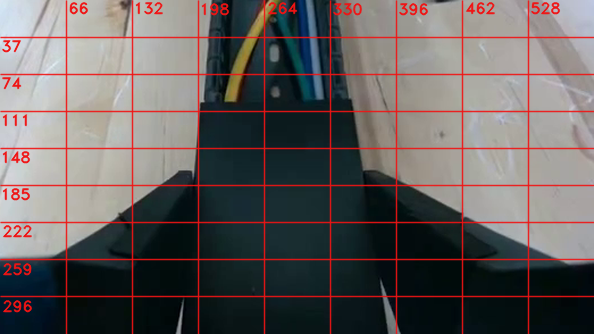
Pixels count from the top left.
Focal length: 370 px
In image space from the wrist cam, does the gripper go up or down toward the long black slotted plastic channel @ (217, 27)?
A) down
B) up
B
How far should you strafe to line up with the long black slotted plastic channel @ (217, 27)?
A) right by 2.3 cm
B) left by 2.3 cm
B
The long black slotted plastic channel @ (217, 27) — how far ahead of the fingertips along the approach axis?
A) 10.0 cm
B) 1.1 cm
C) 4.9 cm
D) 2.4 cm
C
